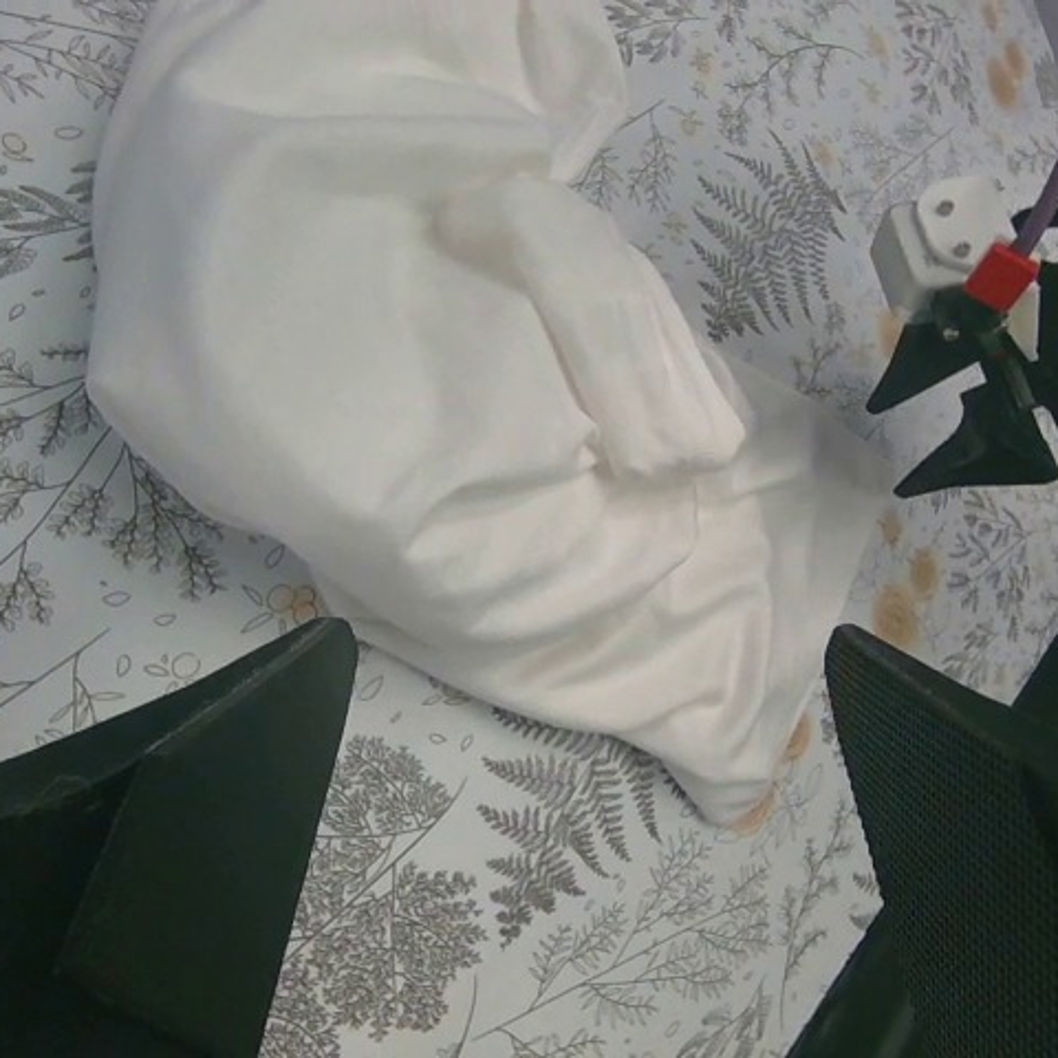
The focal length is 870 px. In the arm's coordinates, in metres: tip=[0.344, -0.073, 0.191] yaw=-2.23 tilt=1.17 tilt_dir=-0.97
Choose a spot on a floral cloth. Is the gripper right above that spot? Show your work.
Floral cloth: at (516, 893)
Going straight down, the gripper lands at: (280, 669)
Error right in the image: about 0.095 m
Error up in the image: about -0.082 m
Image right, in the arm's axes = (cos(yaw), sin(yaw)) = (cos(-2.23), sin(-2.23)) = (-0.612, -0.790)
Image up, in the arm's axes = (-sin(yaw), cos(yaw)) = (0.790, -0.612)
Move = error right * image right + error up * image up = 0.095 * (-0.612, -0.790) + (-0.082) * (0.790, -0.612) = (-0.123, -0.025) m
New position = tip + move = (0.344, -0.073) + (-0.123, -0.025) = (0.221, -0.098) m
Distance to move = sqrt((-0.123)^2 + (-0.025)^2) = 0.126 m
Lined up (within 0.02 m)? 0.126 >= 0.02, so no
